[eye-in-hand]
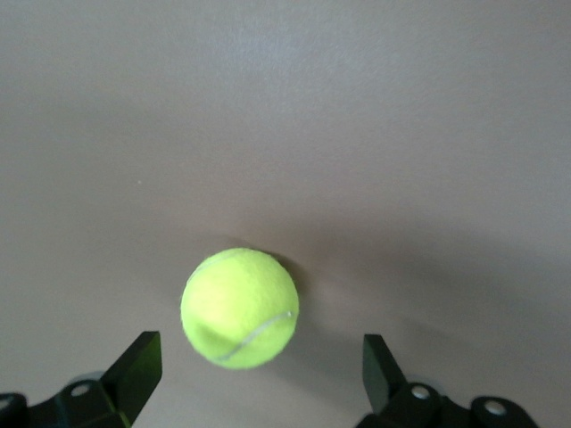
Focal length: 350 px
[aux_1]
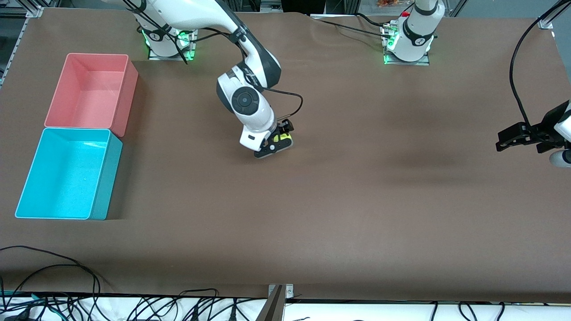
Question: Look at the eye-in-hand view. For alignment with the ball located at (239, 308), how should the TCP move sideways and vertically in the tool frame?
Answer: left: 11 mm, up: 19 mm

